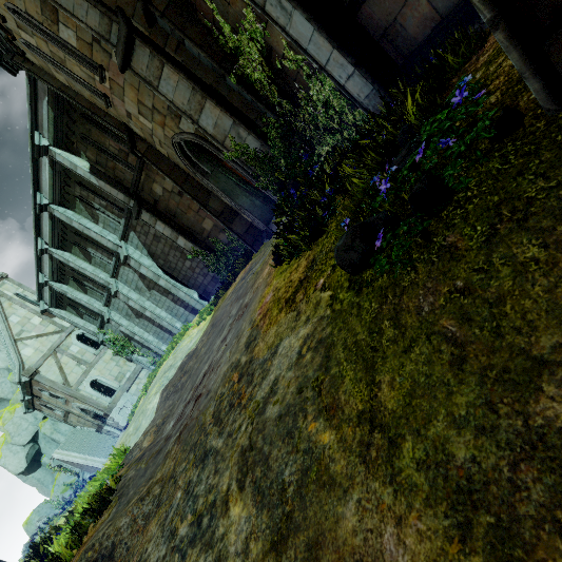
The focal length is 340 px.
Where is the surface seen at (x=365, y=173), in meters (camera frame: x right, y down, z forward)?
(0.88, -1.10, 3.48)

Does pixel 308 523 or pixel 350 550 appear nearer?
pixel 350 550

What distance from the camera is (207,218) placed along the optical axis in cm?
1519

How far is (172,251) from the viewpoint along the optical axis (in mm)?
17385

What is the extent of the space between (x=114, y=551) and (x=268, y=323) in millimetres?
3236

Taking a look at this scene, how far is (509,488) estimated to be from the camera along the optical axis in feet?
3.29

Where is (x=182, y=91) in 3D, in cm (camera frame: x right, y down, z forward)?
(-230, -448, 829)

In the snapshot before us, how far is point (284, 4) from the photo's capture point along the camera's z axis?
187 inches

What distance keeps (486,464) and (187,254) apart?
15.5 m

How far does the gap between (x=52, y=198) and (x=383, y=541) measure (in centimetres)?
2036

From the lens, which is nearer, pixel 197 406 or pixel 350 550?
pixel 350 550

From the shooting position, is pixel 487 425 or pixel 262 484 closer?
pixel 487 425

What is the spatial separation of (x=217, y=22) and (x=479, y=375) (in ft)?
28.7

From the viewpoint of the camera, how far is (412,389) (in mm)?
1505

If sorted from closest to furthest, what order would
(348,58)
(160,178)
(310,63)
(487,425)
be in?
(487,425) → (348,58) → (310,63) → (160,178)

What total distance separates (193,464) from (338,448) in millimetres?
2454

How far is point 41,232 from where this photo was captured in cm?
1975

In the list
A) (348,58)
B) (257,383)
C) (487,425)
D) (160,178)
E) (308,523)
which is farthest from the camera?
(160,178)

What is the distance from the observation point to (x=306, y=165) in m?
6.51

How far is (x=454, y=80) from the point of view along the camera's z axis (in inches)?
119

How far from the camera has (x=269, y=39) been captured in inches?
261

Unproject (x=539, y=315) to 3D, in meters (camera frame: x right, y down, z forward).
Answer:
(0.97, 0.13, 1.22)

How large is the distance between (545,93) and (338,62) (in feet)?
13.6
